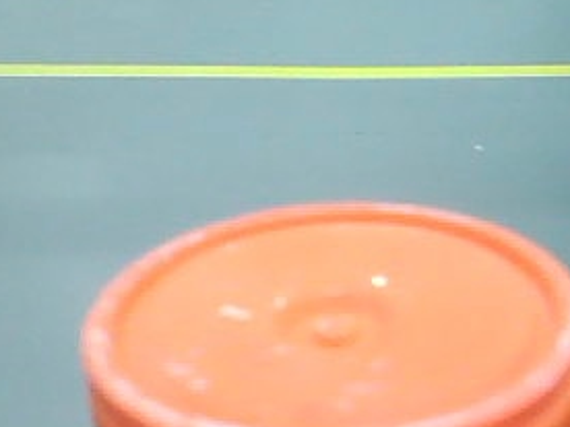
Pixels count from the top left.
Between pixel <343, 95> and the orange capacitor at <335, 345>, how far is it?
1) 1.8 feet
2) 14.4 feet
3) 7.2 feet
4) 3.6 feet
3) 7.2 feet
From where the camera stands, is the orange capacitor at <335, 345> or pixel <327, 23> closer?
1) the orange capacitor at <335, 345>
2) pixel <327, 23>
1) the orange capacitor at <335, 345>
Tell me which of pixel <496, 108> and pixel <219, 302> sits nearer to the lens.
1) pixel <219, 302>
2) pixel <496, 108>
1) pixel <219, 302>
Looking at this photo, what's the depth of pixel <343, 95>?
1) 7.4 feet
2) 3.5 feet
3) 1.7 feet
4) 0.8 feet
1) 7.4 feet
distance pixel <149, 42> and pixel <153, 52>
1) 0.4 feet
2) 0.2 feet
2) 0.2 feet
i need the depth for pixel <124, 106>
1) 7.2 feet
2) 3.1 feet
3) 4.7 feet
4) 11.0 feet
1) 7.2 feet
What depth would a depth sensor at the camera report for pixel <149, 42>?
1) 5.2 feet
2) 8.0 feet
2) 8.0 feet
